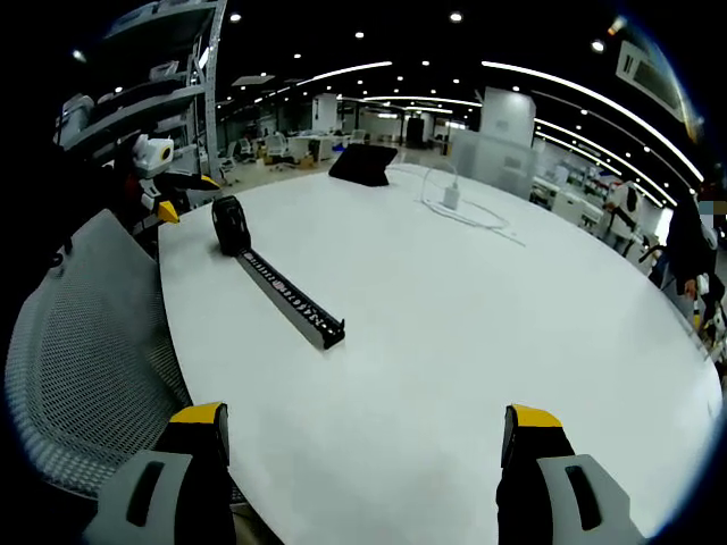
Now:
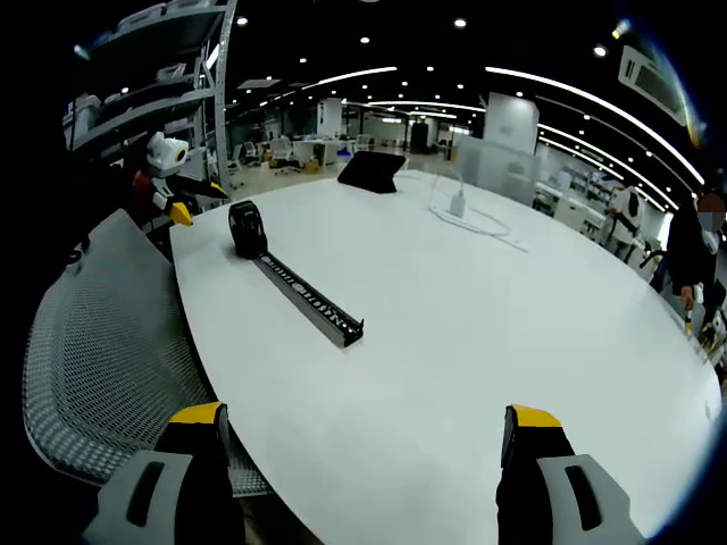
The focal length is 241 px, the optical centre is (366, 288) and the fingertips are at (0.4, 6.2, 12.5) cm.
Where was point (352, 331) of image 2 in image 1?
[332, 332]
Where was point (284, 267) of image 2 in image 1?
[266, 264]
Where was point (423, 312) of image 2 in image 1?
[412, 310]
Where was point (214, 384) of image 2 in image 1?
[189, 391]
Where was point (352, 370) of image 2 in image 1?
[333, 375]
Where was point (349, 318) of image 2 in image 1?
[329, 318]
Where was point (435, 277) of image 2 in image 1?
[426, 272]
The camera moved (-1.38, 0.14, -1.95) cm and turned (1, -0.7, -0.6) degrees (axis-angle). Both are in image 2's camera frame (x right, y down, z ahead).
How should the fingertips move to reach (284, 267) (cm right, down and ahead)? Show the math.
In image 1: (266, 264)
Lens distortion: too large to triangulate
Depth by eye ≈ 31.7 cm
Right of the camera ≈ -11.2 cm
Down from the camera ≈ -2.9 cm
Offset = (right, down, depth) - fingertips = (-11.2, -2.9, 31.7) - (0.4, 6.2, 12.5) = (-11.6, -9.1, 19.2) cm
Between the fingers? no
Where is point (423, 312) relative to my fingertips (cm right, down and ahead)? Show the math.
In image 1: (412, 310)
Lens distortion: small
Without the rotation = (412, 310) rotated by (-1, 0.7, 0.6) degrees = (415, 315)
Shift in x = 415 - 423 = -8 px, too small to triangulate
Depth by eye ≈ 27.1 cm
Right of the camera = (x - centre x) · depth / focal length = (423 - 366) · 27.1 / 241 = 6.4 cm
Down from the camera = (y - centre y) · depth / focal length = (312 - 288) · 27.1 / 241 = 2.7 cm
Offset = (right, down, depth) - fingertips = (6.4, 2.7, 27.1) - (0.4, 6.2, 12.5) = (6.0, -3.5, 14.6) cm
Between the fingers? no
